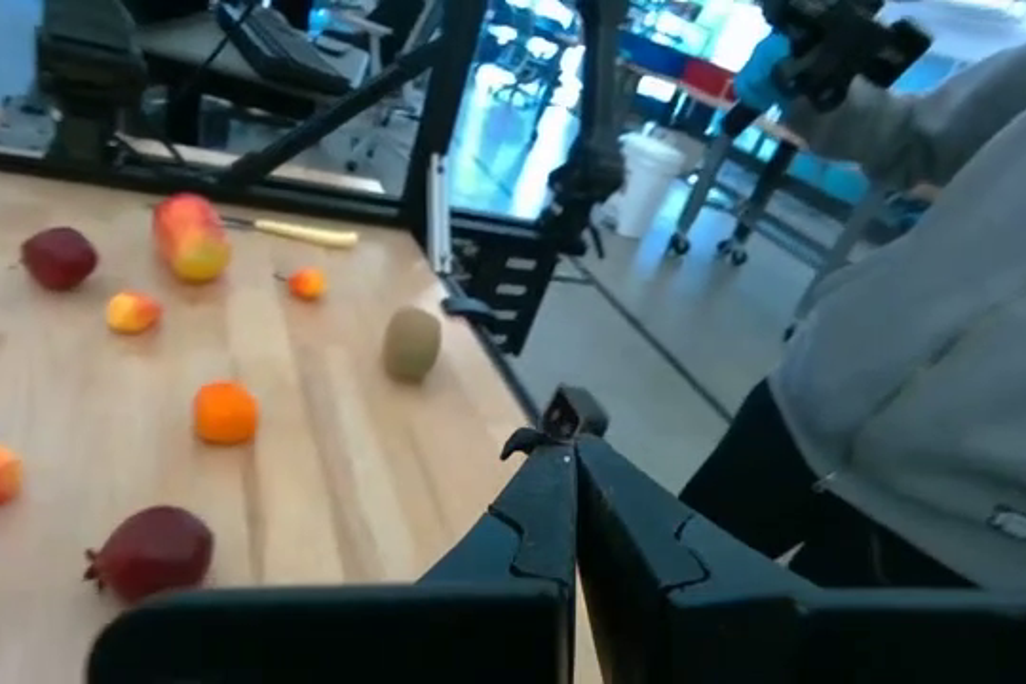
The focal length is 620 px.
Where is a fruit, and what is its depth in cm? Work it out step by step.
Pixel: (152, 559)
Edge pixels: (86, 570), (212, 536)
Size in pixels = √((212 - 86)² + (570 - 536)²) = 131 px
Real size ≈ 5.8 cm
Distance = focal length · real size / size in pixels = 620 · 5.8 / 131 = 27.5 cm
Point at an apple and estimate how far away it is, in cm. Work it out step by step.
Pixel: (190, 234)
Edge pixels: (157, 248), (222, 229)
Size in pixels = √((222 - 157)² + (248 - 229)²) = 68 px
Real size ≈ 5.8 cm
Distance = focal length · real size / size in pixels = 620 · 5.8 / 68 = 52.9 cm
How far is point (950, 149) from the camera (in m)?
0.628
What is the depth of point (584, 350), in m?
2.672
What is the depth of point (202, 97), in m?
1.028
